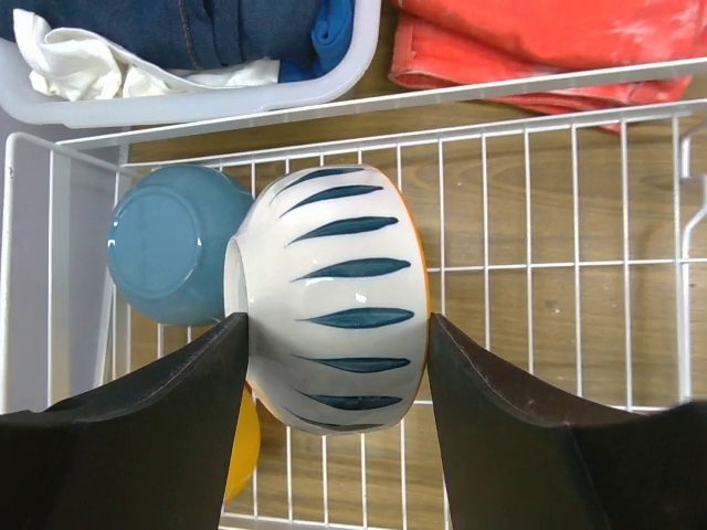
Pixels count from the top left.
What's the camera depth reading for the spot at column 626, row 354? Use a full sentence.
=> The spot at column 626, row 354 sits 286 millimeters from the camera.
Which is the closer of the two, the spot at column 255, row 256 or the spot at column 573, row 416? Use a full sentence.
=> Comparing how far the spot at column 255, row 256 and the spot at column 573, row 416 are from the camera, the nearer is the spot at column 573, row 416.
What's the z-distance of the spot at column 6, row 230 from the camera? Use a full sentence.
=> The range from the camera to the spot at column 6, row 230 is 235 millimeters.
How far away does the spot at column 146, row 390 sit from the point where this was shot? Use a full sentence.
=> From the lens, the spot at column 146, row 390 is about 84 millimeters away.
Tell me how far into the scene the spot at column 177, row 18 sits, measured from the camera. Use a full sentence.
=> The spot at column 177, row 18 appears at a camera distance of 243 millimeters.
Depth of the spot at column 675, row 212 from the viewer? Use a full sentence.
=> The distance between the lens and the spot at column 675, row 212 is 276 millimeters.
